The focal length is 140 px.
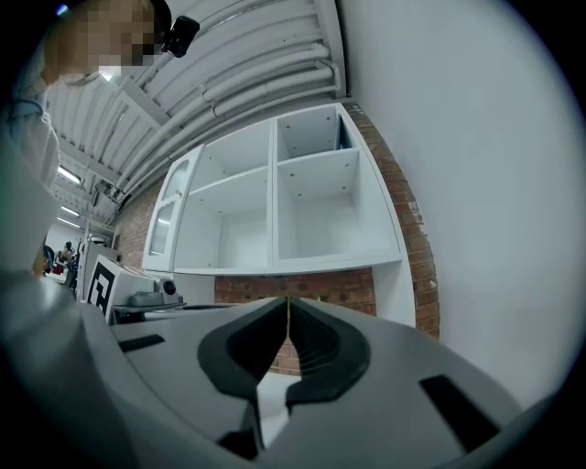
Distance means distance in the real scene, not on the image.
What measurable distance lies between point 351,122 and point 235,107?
3.464 feet

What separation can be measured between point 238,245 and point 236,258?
0.063 metres

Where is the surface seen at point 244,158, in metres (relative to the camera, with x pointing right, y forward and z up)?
(-0.271, 0.727, 0.426)

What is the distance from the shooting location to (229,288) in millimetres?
667

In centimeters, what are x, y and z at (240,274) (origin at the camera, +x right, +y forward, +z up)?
(-13.6, 35.2, -11.6)

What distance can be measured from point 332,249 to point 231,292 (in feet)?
1.816

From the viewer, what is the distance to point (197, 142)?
123.7 centimetres

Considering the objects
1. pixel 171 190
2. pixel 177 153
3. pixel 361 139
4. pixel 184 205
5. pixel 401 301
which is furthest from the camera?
pixel 177 153

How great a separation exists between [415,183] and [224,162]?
41.01 inches

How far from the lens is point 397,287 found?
0.877 ft

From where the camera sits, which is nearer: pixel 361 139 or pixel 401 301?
pixel 401 301

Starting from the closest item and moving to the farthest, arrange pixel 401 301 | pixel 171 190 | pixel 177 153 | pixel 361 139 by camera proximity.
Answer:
pixel 401 301, pixel 361 139, pixel 171 190, pixel 177 153

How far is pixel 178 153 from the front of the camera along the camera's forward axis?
121.4 centimetres

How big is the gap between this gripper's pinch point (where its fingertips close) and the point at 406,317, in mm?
315

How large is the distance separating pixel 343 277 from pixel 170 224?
75.0cm

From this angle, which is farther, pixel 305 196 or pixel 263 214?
pixel 263 214

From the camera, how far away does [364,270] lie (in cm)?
52.7

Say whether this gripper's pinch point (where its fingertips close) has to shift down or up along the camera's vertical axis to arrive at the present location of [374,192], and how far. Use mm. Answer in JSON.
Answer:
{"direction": "up", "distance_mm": 154}

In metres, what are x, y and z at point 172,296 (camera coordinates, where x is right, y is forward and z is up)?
(-0.137, 0.123, -0.076)

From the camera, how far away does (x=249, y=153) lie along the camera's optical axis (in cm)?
70.0

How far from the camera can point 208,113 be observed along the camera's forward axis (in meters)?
0.885

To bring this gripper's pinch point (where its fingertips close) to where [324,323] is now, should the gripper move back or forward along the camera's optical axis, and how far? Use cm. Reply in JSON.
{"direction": "back", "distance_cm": 3.7}

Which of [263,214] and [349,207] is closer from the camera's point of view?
[349,207]

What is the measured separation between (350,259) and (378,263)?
63 millimetres

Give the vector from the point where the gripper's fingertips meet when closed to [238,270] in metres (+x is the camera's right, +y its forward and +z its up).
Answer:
(-0.133, 0.244, -0.053)

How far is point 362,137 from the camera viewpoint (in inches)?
14.39

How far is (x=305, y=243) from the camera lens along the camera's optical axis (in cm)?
57.3
